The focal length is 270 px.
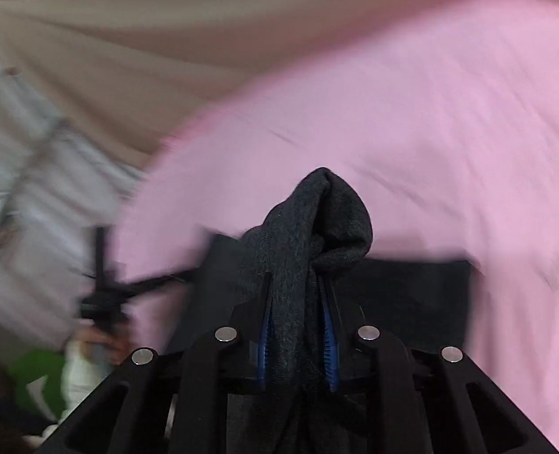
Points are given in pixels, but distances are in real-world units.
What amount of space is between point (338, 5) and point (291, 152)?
0.963 ft

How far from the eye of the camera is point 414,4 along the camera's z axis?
31.8 centimetres

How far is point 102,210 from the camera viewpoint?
2.754 feet

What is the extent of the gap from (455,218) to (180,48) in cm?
61.5

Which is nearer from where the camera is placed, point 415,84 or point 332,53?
point 415,84

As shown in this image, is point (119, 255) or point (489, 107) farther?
point (119, 255)

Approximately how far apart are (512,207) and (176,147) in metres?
0.87

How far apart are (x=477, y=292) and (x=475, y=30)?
0.36 meters

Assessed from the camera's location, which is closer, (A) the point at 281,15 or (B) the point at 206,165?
(A) the point at 281,15

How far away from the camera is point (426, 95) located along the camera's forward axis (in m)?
0.26

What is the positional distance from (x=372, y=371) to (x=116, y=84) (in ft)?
2.93

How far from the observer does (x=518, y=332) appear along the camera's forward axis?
109 mm

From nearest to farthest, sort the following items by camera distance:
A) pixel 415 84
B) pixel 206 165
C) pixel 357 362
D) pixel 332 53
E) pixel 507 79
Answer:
pixel 357 362 < pixel 507 79 < pixel 415 84 < pixel 332 53 < pixel 206 165

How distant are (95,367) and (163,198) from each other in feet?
1.48

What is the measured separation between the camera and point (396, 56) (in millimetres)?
324

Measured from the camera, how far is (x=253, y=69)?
0.56 meters

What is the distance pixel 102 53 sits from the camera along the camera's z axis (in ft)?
1.68

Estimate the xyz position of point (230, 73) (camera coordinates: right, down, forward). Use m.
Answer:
(-0.123, -0.367, 0.580)

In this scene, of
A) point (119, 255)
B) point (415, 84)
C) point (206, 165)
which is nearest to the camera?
point (415, 84)

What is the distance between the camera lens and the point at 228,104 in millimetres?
686

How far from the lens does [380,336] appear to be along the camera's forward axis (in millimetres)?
78

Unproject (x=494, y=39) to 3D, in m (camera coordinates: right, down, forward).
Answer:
(0.276, -0.240, 0.206)

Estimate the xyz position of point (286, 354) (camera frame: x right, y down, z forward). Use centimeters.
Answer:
(0.2, 4.7, 9.3)
